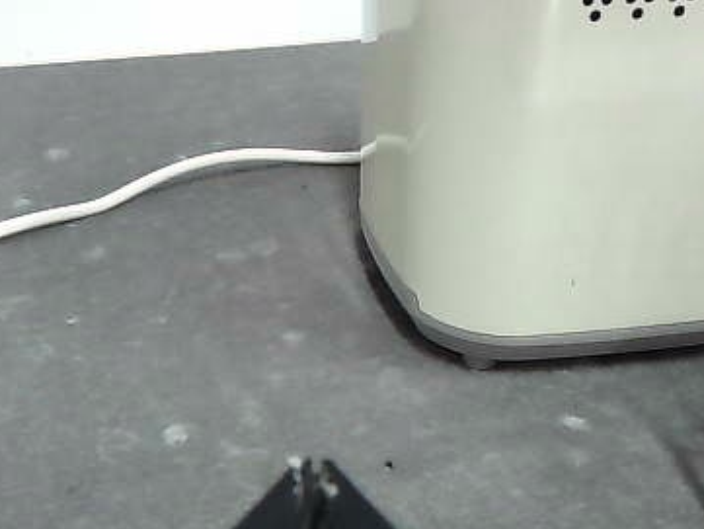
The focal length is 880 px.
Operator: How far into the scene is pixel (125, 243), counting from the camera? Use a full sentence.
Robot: The camera is separated from pixel (125, 243) by 454 mm.
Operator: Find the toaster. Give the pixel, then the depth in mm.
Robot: (650, 98), 295 mm
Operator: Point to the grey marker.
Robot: No grey marker in view, so I can't say.
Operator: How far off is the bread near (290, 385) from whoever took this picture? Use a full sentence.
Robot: The camera can't see the bread from here.
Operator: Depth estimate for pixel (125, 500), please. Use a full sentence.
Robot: The distance between the lens and pixel (125, 500) is 292 mm.
